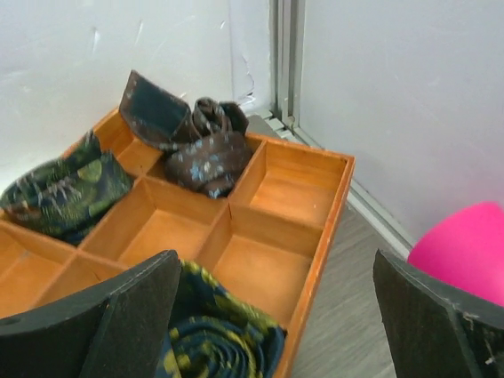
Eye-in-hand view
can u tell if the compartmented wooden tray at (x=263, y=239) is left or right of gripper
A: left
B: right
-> A
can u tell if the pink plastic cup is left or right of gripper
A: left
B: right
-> B
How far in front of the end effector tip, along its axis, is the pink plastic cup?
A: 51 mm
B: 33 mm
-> A
